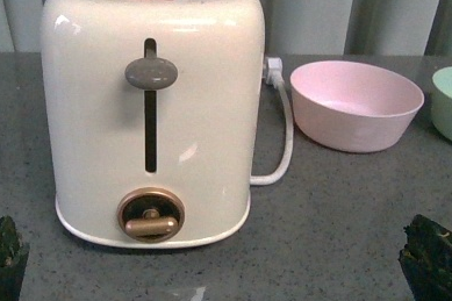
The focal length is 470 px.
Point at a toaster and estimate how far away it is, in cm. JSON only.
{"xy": [152, 66], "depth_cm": 21.0}
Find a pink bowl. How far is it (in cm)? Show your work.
Location: (341, 113)
Opposite edges: (293, 106), (421, 106)
Span in pixels = 421 - 293 = 128 px
True span ~ 10.8 cm
Distance = focal length * true span / span in pixels = 470 * 10.8 / 128 = 39.7 cm
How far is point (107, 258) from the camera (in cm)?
29.7
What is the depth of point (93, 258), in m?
0.296
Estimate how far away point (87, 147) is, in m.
0.254
